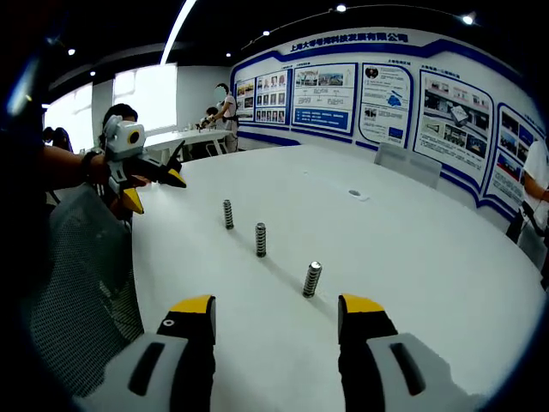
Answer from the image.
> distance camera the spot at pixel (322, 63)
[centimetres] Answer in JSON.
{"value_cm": 194.6}
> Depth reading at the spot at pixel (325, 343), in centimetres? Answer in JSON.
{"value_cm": 16.0}
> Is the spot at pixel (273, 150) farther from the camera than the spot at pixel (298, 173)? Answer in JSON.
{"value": true}
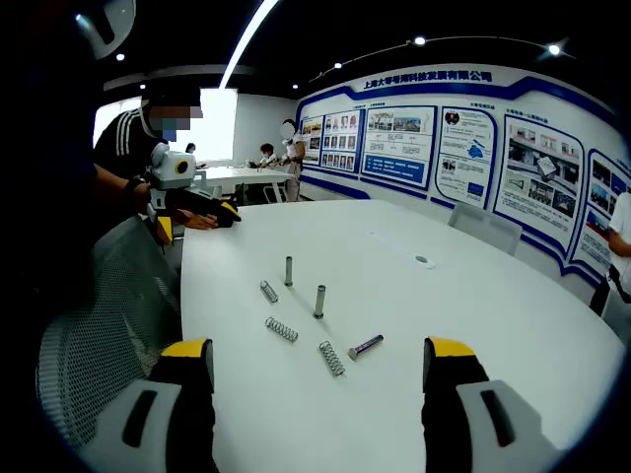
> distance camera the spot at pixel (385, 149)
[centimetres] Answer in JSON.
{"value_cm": 255.0}
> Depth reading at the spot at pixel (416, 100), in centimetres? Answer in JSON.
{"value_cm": 192.1}
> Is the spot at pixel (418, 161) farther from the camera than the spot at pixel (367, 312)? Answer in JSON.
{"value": true}
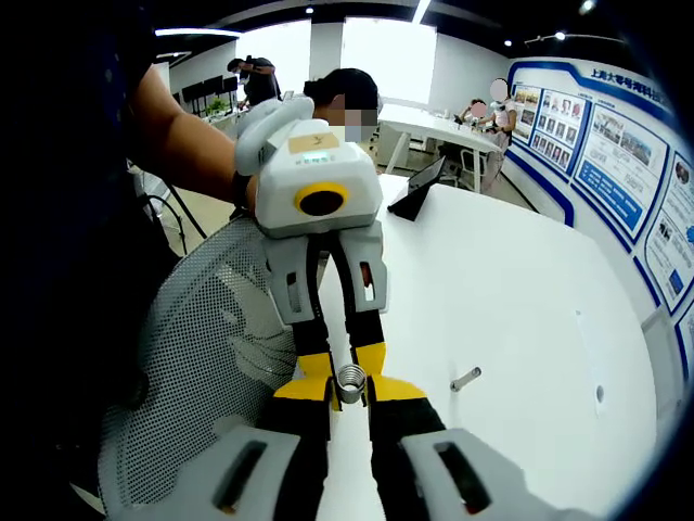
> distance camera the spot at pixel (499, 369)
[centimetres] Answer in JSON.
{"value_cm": 26.4}
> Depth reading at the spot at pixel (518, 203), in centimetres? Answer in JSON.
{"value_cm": 256.1}
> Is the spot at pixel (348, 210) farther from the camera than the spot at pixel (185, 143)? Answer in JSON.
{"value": false}
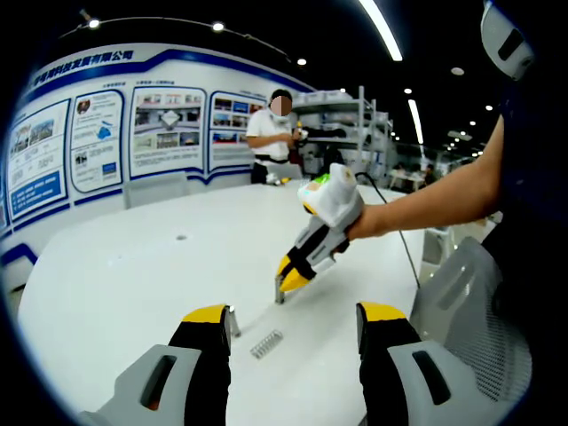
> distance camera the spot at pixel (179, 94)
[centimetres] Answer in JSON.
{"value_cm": 158.9}
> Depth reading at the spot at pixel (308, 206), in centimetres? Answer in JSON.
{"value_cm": 24.9}
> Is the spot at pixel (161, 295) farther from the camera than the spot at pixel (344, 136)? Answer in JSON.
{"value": false}
